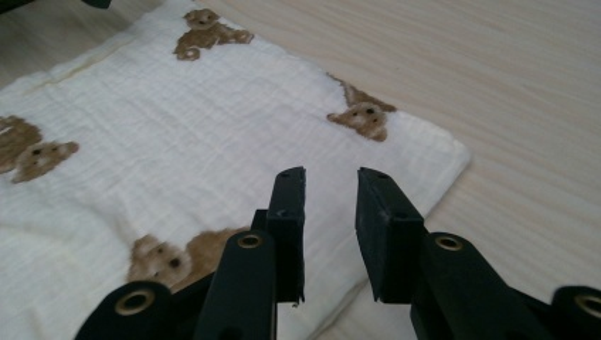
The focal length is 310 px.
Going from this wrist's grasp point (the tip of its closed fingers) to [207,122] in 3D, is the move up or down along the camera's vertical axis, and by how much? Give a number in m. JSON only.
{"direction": "up", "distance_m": 0.039}

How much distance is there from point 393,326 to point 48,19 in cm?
38.8

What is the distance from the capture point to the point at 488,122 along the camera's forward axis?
0.652 feet

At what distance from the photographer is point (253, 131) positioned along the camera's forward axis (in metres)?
0.203

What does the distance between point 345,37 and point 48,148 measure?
232 millimetres

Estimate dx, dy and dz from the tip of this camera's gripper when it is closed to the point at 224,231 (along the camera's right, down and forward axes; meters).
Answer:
(-0.049, 0.027, 0.053)

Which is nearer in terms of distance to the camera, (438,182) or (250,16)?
(438,182)

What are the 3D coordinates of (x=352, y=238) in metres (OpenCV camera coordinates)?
(0.027, 0.036, 0.160)

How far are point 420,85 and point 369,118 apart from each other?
0.050 meters

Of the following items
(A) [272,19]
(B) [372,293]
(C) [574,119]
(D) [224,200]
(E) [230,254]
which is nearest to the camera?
(E) [230,254]

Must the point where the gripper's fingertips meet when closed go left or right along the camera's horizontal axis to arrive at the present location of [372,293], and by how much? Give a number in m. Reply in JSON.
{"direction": "right", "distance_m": 0.025}

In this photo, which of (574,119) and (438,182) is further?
(574,119)

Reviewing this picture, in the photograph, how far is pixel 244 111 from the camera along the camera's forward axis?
0.701 ft

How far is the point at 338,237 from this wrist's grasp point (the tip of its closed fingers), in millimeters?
57

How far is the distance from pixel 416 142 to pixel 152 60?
0.703 feet

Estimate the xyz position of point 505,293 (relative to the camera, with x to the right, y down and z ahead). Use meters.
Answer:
(0.036, 0.022, 0.054)

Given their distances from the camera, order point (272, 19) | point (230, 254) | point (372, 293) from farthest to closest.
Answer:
point (272, 19) → point (372, 293) → point (230, 254)

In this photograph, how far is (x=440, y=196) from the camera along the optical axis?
0.171 m

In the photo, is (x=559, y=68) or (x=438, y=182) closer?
(x=438, y=182)

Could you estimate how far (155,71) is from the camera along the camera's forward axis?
0.242 m

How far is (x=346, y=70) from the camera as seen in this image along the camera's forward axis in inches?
9.15

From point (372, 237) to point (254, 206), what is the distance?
99mm

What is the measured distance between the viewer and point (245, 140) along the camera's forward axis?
199 millimetres

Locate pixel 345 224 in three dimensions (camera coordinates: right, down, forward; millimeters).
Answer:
(24, 29, 165)

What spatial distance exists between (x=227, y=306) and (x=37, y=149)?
0.227 meters

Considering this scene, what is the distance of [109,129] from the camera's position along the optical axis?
0.211 m

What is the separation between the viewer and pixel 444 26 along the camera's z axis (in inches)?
10.18
